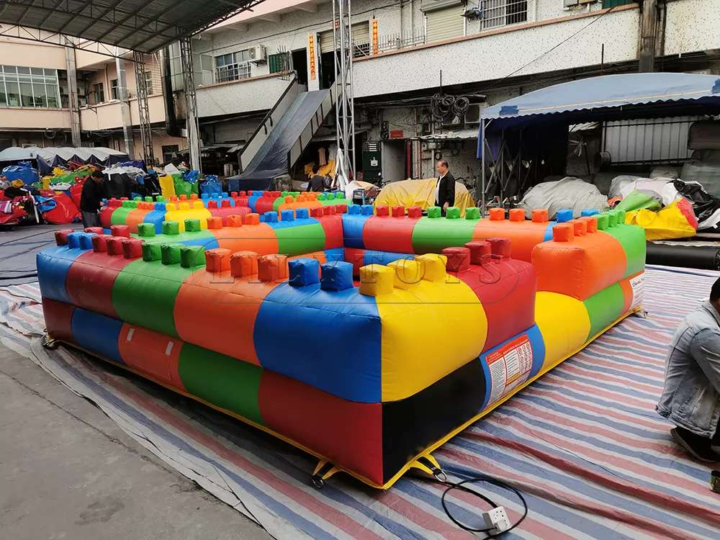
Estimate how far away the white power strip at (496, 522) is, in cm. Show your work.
Edges: (492, 508), (501, 533)
Actual span ≈ 9.8 cm
Apparent span = √((501 − 492)² + (533 − 508)²) = 27 px
Focal length ≈ 530 px
Depth = focal length × actual span / apparent span = 530 × 9.8 / 27 = 192.4 cm
